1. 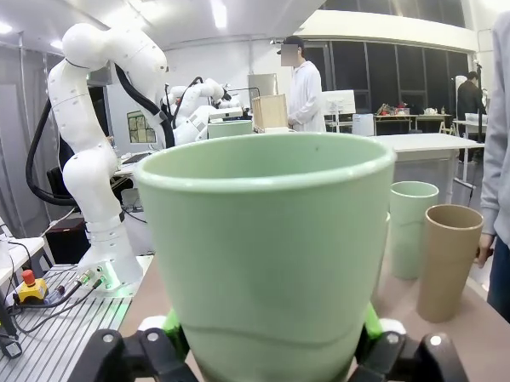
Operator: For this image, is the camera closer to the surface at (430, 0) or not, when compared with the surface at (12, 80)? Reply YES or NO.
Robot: NO.
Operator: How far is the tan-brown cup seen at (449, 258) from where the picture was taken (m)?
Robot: 0.33
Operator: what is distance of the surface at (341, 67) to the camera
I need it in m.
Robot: 5.94
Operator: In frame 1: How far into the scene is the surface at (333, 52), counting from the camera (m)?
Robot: 5.84
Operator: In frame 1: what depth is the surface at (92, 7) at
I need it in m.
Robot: 2.76
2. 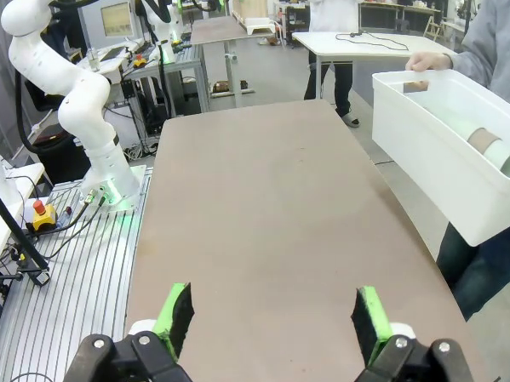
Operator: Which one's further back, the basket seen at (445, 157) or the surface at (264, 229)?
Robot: surface at (264, 229)
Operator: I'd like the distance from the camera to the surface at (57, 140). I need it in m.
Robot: 2.04
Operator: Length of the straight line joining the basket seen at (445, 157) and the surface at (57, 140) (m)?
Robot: 2.50
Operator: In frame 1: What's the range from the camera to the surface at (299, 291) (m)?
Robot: 0.07
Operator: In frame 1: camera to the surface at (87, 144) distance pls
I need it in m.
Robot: 0.71
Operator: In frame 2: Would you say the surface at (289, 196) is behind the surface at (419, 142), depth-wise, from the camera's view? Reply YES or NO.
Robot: YES.
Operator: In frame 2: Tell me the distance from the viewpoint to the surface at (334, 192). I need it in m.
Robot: 0.71
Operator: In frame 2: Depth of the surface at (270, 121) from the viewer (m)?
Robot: 0.99
